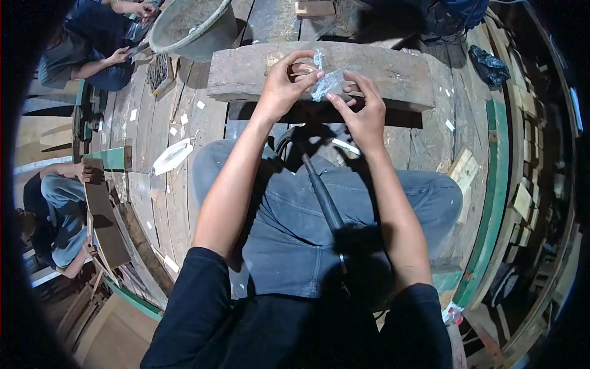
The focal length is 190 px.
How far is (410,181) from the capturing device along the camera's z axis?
1.146 feet

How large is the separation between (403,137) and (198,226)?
570mm

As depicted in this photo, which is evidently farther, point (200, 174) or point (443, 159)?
point (443, 159)

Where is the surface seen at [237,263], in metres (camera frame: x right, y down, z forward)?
(-0.127, 0.165, 0.335)

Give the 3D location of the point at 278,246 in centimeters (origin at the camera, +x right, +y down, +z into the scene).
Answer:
(-4.5, 12.4, 34.2)

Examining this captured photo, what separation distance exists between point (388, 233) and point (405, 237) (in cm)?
3.5

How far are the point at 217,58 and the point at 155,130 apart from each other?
1.371ft

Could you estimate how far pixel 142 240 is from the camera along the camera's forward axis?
0.60 m

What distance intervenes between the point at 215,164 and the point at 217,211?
94 mm

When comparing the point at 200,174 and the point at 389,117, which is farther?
the point at 389,117

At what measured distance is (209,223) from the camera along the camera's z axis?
252mm

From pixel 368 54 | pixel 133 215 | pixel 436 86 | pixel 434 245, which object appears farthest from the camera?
pixel 133 215

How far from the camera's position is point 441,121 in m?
0.49

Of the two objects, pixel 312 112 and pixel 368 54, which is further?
pixel 312 112

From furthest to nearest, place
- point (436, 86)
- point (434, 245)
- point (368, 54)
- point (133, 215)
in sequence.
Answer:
point (133, 215), point (436, 86), point (368, 54), point (434, 245)

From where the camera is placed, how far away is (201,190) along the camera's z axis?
0.32 meters

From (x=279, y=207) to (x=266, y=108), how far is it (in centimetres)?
19.4

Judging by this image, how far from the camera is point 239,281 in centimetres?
34.2

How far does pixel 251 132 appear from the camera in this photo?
0.27 meters

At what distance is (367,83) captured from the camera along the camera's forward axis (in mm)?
270

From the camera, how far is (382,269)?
1.058ft

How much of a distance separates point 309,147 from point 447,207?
1.258 ft

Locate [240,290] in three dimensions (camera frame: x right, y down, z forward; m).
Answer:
(-0.135, 0.242, 0.348)
